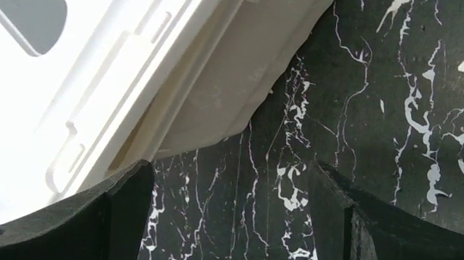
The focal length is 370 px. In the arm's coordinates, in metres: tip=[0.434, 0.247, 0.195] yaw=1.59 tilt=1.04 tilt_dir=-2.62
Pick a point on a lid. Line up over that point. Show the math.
Lid: pixel (50, 9)
Spot straight below the gripper: (377, 142)
Gap right in the image ~ -0.119 m
Gap up in the image ~ 0.082 m
Image right, in the arm's axes = (cos(yaw), sin(yaw)) = (cos(1.59), sin(1.59)) = (-0.019, 1.000)
Image up, in the arm's axes = (-sin(yaw), cos(yaw)) = (-1.000, -0.019)
Move = gap right * image right + gap up * image up = -0.119 * (-0.019, 1.000) + 0.082 * (-1.000, -0.019) = (-0.080, -0.121) m
Target = tip + move = (0.434, 0.247) + (-0.080, -0.121) = (0.354, 0.126) m
Length of the move = sqrt((-0.080)**2 + (-0.121)**2) = 0.145 m
Already lined up (within 0.02 m)? 0.145 >= 0.02, so no
